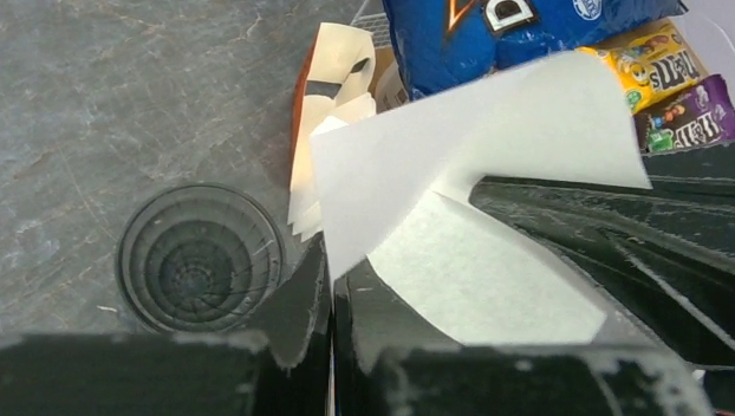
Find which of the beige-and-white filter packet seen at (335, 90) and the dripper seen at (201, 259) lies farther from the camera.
The beige-and-white filter packet.
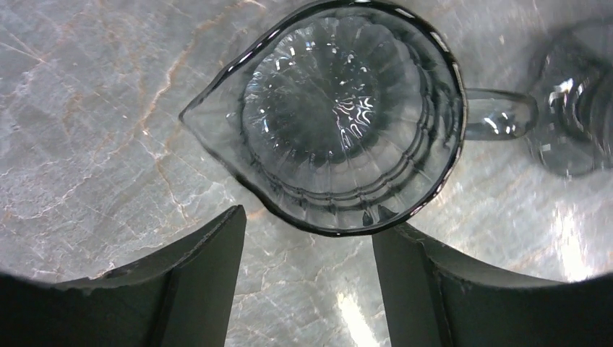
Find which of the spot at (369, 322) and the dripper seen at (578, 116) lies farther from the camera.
The spot at (369, 322).
